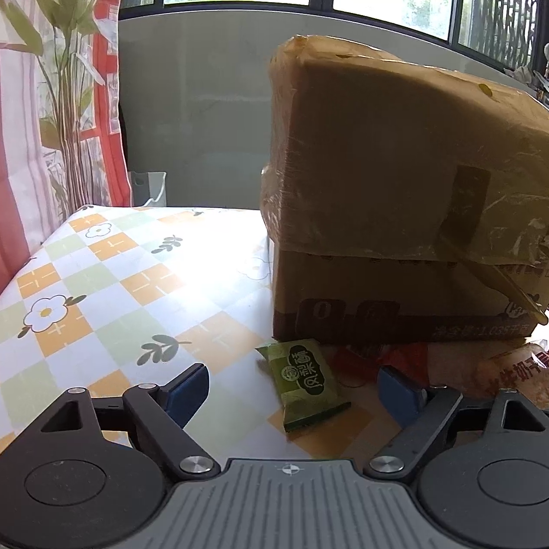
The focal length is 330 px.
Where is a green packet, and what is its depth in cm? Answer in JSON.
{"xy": [303, 379], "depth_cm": 22.3}
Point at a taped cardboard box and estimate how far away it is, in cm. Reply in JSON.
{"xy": [428, 203], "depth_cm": 18.7}
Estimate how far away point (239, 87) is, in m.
1.134
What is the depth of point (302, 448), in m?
0.197
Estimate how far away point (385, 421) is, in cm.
21.7
